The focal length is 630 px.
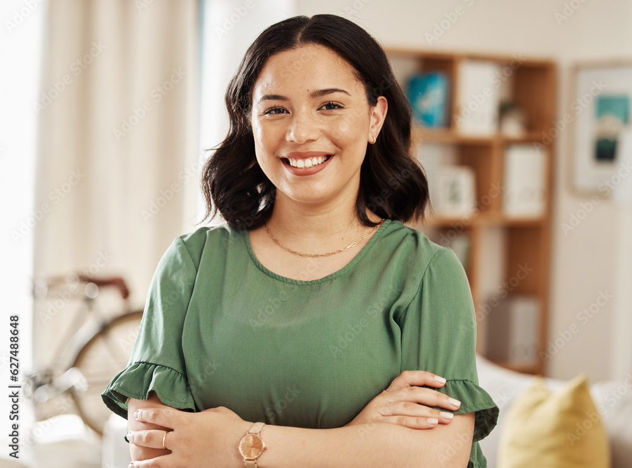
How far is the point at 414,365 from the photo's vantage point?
48.4 inches

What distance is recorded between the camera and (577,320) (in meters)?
3.99

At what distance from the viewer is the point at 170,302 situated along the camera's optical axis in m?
1.31

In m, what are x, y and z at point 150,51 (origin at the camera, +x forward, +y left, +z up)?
(3.54, 0.93, 1.02)

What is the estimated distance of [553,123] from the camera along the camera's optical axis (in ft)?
13.3

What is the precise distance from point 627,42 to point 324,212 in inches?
127

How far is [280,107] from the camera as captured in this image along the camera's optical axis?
1.27 meters

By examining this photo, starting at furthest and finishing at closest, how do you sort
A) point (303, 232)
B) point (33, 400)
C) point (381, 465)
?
point (33, 400)
point (303, 232)
point (381, 465)

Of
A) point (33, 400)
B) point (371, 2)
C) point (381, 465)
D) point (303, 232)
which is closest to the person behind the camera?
point (381, 465)

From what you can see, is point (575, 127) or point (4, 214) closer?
point (4, 214)

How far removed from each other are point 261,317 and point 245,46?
8.55 feet

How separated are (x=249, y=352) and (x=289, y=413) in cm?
14

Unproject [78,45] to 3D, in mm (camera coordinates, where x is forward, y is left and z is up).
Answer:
(3418, 1289, 1022)

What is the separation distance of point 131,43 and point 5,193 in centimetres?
106

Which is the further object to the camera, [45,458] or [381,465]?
[45,458]

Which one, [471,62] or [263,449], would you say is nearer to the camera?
[263,449]

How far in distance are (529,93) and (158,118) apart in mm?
2351

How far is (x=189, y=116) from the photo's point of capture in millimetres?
3666

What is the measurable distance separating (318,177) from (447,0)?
9.37ft

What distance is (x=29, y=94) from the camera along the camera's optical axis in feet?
10.9

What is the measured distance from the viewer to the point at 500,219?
153 inches

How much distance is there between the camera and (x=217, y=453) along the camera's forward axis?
1171 mm

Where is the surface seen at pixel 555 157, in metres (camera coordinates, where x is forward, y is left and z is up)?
(4.09, -1.56, 0.49)
